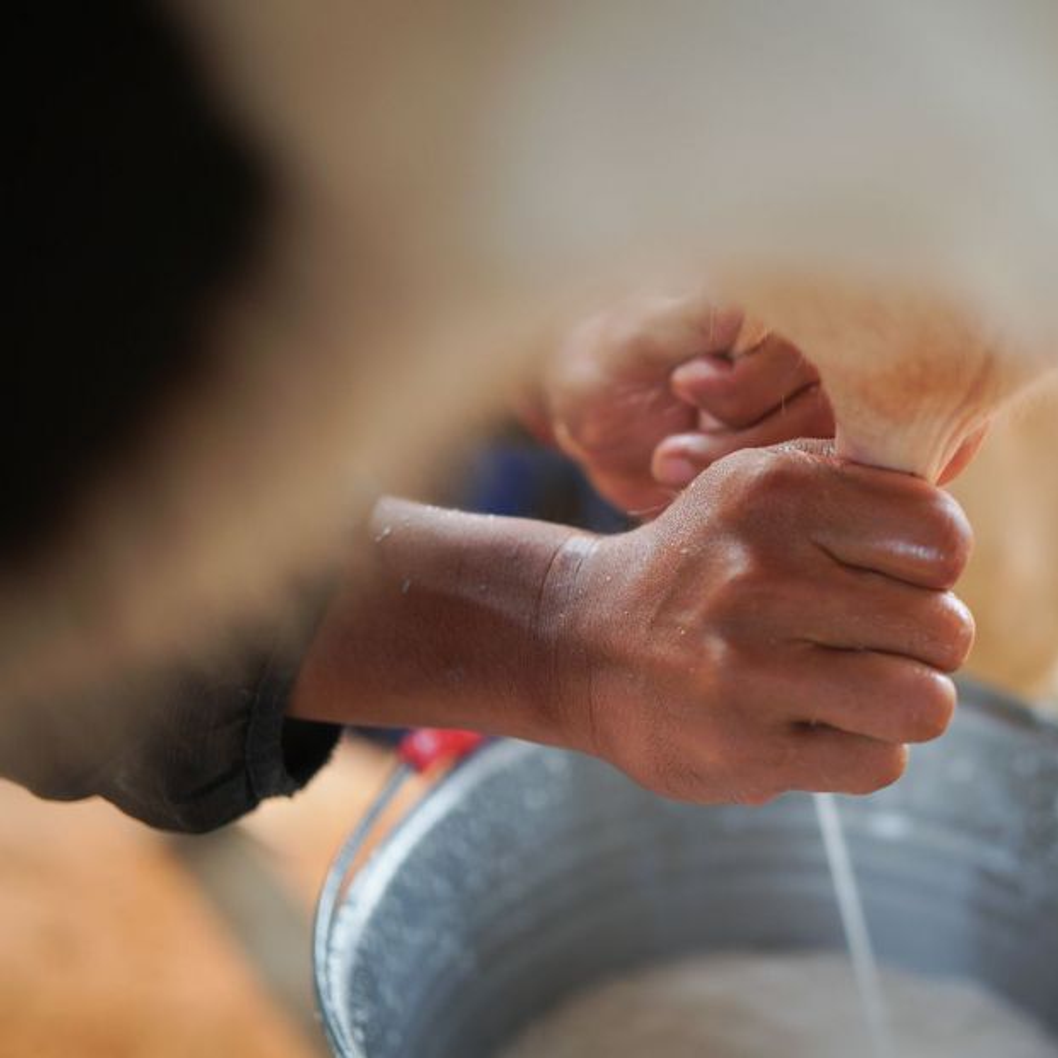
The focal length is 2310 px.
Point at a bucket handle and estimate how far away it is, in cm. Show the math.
Pixel: (338, 874)
Edges: (324, 1031), (426, 728)
Size in the image = sqrt((426 - 324)^2 + (1031 - 728)^2) = 320 px
True size: about 9.1 cm
Depth = focal length * true size / size in the image = 2310 * 9.1 / 320 = 65.7 cm
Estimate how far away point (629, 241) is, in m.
0.339
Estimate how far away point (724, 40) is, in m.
0.333
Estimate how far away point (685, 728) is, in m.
0.563
